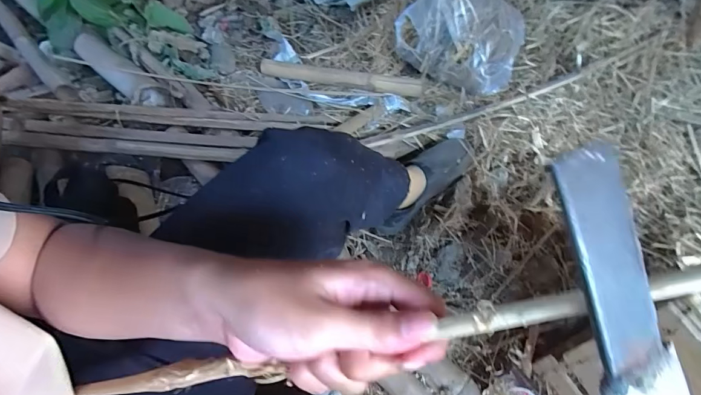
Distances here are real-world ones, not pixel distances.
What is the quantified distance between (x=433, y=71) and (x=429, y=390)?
29.00 inches

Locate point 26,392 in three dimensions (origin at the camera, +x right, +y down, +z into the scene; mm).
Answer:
(-232, 140, 269)

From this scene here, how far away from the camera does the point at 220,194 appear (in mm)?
329

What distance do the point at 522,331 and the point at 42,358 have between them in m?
0.632

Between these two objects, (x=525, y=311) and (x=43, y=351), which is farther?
(x=43, y=351)

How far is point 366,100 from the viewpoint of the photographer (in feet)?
3.087

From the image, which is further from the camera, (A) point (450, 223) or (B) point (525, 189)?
(B) point (525, 189)

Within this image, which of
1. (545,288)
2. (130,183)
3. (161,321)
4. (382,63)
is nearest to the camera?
(161,321)

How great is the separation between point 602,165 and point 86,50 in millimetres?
1164

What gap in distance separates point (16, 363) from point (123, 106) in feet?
2.260

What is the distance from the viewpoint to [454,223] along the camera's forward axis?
0.708 m

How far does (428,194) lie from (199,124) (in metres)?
0.532

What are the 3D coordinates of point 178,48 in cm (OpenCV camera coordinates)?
(-45.2, -39.4, 99.0)

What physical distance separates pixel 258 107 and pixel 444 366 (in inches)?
28.36

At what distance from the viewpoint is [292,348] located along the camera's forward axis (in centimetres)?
17.8

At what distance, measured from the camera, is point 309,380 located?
20.2 centimetres

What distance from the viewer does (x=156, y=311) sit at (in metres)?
0.246

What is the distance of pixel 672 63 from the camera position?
2.836 ft

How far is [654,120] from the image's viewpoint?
2.634ft

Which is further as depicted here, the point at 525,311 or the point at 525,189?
the point at 525,189

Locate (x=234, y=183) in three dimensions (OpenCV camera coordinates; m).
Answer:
(-0.103, -0.012, 0.328)

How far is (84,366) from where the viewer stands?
12.67 inches

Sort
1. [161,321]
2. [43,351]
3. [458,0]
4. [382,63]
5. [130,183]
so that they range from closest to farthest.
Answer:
[161,321], [43,351], [130,183], [458,0], [382,63]
